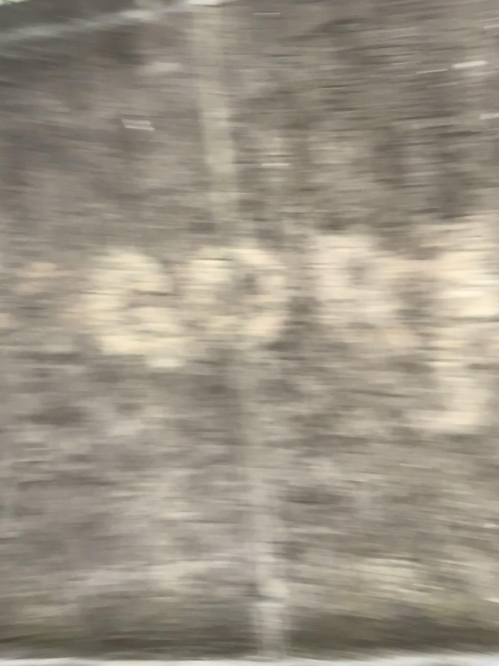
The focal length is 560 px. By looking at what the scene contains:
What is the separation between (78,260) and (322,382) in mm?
983

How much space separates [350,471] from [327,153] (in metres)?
1.12

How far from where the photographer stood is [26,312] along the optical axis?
204 centimetres

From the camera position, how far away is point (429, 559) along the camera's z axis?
197cm

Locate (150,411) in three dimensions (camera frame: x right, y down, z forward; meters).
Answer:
(-0.36, 0.29, 2.01)

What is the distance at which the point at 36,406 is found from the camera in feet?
6.70

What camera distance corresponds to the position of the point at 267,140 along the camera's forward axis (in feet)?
6.47

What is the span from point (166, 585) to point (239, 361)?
0.85 metres

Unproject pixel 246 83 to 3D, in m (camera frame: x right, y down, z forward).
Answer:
(-0.01, -0.87, 1.97)

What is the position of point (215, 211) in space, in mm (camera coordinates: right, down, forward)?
(-124, -427, 1982)

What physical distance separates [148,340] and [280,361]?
1.58ft

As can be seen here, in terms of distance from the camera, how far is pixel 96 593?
2029mm

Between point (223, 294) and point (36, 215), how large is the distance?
74cm

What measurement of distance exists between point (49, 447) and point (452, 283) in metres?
1.56

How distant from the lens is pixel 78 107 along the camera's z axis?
201 centimetres

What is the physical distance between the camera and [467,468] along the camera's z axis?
1.96 m

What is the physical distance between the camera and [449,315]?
1959 millimetres

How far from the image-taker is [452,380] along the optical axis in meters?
1.96
